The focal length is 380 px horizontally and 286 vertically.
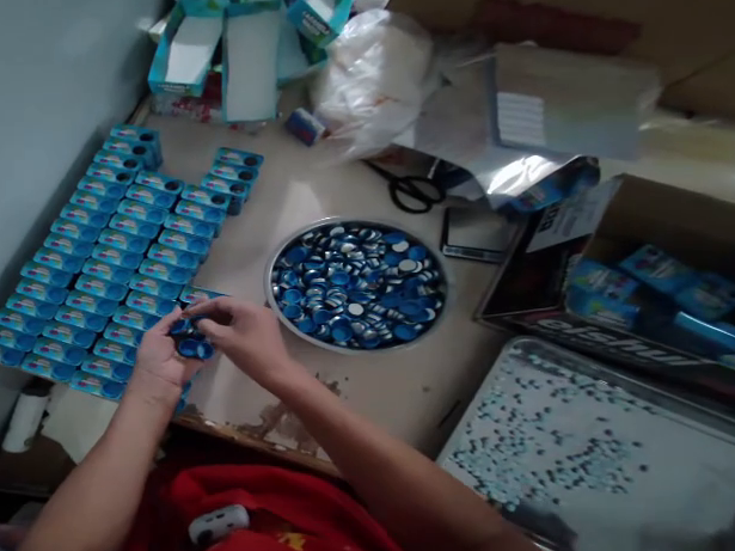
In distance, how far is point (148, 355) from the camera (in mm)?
376

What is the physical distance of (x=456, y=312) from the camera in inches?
31.81

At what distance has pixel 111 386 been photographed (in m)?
0.457

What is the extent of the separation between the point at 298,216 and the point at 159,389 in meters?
0.491

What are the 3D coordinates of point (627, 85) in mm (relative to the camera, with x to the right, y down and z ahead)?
(403, -437, 965)

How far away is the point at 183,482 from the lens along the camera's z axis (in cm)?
49.8

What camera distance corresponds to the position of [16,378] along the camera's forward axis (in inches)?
25.51

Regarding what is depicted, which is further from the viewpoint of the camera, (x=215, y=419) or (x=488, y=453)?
(x=488, y=453)

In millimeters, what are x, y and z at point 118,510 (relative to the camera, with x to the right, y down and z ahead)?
(-196, 270, 265)

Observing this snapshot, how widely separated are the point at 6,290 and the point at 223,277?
355 mm

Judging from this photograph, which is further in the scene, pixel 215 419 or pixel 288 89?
pixel 288 89

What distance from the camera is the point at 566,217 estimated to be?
812mm

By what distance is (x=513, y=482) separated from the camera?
0.759m

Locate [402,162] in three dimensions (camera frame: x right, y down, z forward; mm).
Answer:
(52, -278, 836)

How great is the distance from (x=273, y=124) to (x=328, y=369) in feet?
2.007

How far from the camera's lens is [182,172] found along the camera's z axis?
67.2cm

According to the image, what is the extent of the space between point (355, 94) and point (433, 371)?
2.141 ft

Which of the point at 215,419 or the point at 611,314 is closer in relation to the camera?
the point at 215,419

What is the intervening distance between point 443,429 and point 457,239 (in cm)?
43.4

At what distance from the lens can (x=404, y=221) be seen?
826 mm

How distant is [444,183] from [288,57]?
0.408 m
